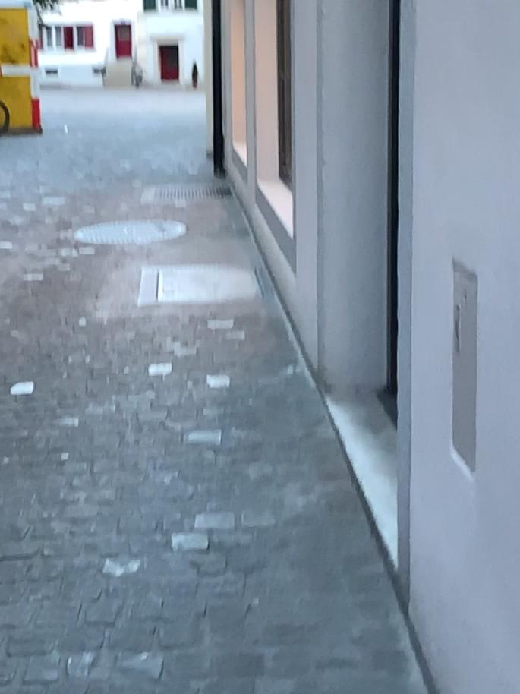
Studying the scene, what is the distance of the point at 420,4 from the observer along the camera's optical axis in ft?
6.76

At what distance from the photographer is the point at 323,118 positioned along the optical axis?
3.80m

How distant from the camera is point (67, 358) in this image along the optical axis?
4.50 m

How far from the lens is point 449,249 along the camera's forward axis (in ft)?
6.50

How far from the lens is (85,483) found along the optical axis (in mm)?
3324

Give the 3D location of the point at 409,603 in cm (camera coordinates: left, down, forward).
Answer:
(-28, 49, 241)

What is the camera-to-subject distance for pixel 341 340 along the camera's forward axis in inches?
155

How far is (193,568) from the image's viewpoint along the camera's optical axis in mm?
2814

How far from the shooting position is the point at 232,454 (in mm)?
3484

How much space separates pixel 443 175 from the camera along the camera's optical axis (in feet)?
6.51
